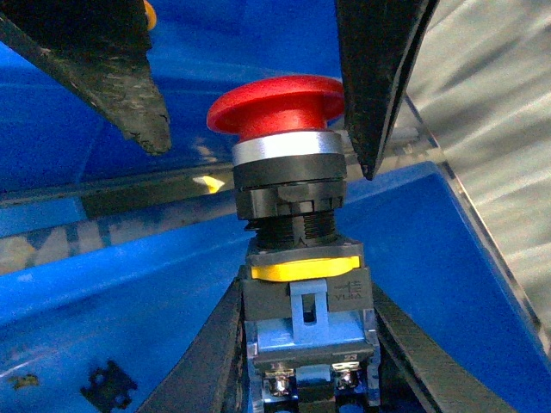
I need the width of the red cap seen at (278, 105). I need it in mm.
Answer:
12 millimeters
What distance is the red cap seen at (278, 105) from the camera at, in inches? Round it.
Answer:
3 inches
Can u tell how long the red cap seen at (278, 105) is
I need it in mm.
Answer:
34 millimeters
